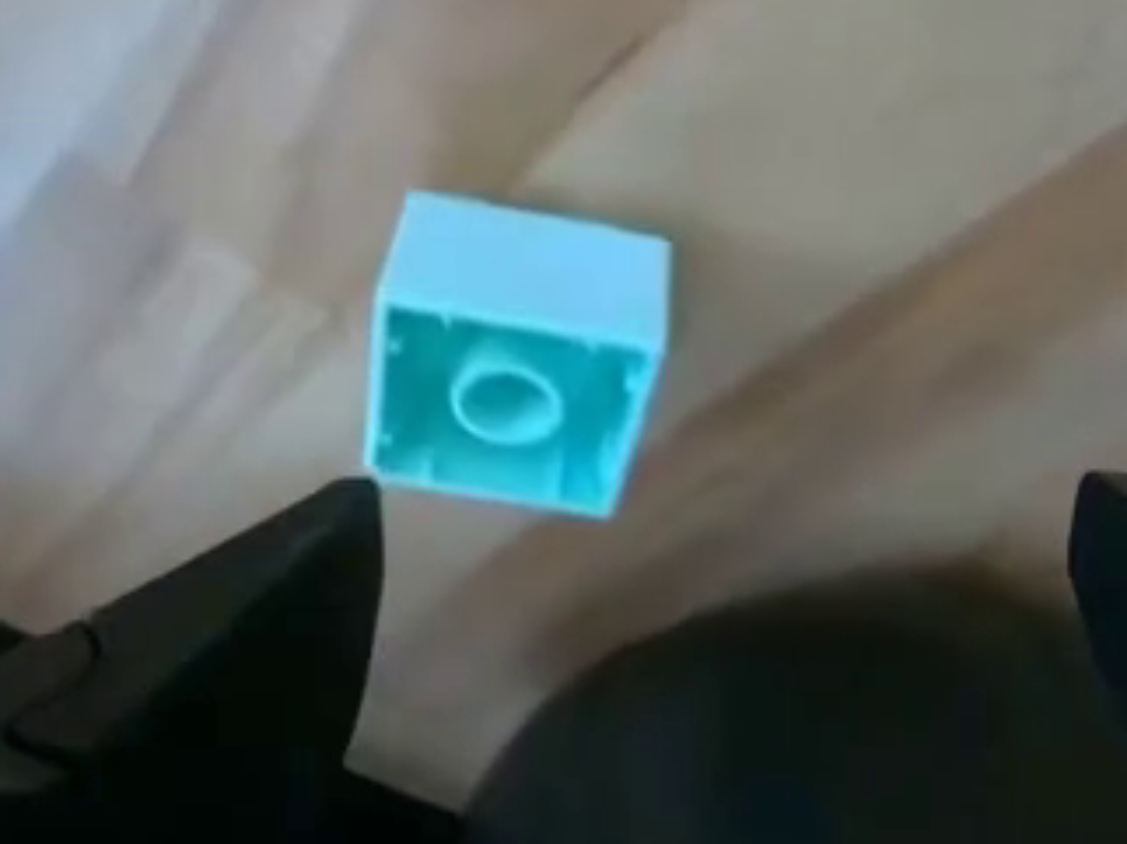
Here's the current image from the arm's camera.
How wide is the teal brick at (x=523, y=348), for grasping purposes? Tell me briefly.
Something like 3.2 cm.
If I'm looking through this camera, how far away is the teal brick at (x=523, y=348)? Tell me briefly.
That's 13.0 cm.
